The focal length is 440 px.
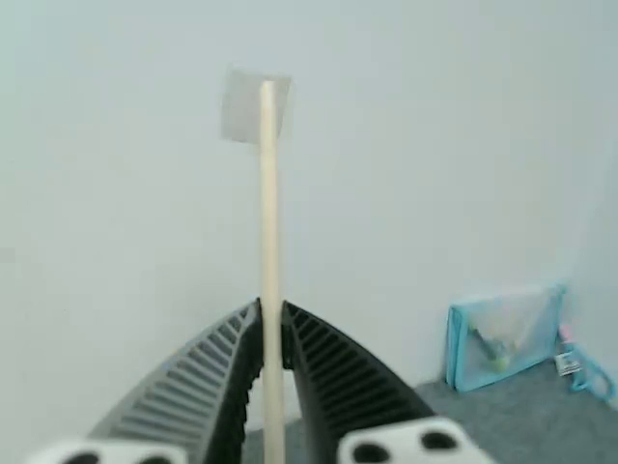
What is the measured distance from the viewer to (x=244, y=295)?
41.2 centimetres
